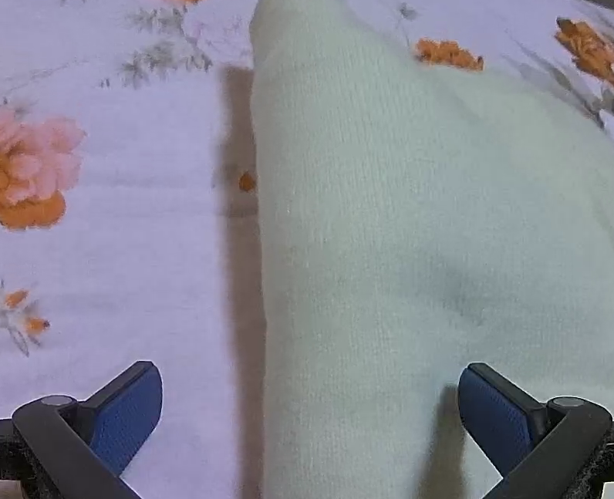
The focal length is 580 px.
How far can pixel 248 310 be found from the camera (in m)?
0.194

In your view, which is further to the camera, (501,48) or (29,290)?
(501,48)

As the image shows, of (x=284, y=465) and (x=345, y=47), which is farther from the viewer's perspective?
(x=345, y=47)

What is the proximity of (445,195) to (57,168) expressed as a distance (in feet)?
0.477

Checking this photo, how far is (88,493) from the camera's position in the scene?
0.070 metres

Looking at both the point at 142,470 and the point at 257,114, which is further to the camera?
the point at 257,114

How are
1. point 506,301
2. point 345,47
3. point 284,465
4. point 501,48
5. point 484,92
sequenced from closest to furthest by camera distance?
point 284,465, point 506,301, point 345,47, point 484,92, point 501,48

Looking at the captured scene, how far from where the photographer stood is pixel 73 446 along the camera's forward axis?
3.23 inches

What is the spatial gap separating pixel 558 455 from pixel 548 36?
445 millimetres

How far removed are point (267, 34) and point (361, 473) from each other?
0.523 feet

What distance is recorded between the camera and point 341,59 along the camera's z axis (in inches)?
7.61

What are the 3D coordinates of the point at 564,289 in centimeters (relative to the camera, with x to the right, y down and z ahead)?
(8.6, 1.4, 18.0)

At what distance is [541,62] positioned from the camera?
39.6 cm

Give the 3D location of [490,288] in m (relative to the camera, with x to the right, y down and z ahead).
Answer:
(0.055, 0.012, 0.167)

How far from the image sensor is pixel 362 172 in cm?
16.6

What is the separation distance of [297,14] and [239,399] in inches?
5.56

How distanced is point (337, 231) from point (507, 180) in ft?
0.255

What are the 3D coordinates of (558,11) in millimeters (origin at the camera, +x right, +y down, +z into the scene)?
(245, -231, 489)

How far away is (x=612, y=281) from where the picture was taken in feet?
0.633

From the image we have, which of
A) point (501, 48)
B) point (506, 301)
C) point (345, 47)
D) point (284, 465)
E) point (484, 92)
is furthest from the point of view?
point (501, 48)

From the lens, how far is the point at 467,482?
13.9 cm

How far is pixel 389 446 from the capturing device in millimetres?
133

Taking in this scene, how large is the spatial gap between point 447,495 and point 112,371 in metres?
0.101
